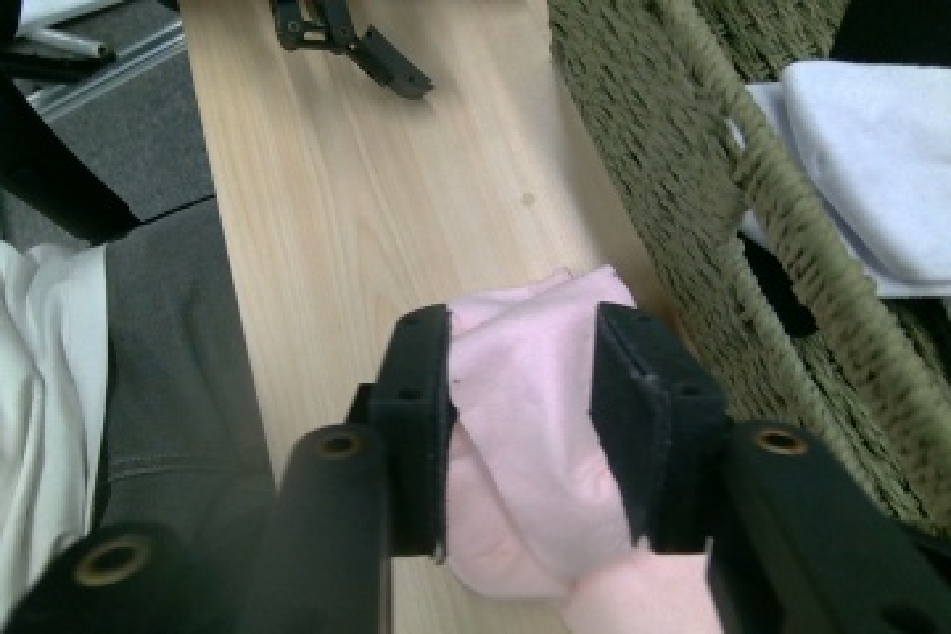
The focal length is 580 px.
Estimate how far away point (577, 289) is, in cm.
22.4
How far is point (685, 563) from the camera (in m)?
0.21
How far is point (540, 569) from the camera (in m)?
0.22
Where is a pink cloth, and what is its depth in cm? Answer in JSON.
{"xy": [527, 437], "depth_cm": 20.9}
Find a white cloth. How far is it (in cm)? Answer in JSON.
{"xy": [917, 170], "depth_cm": 19.2}
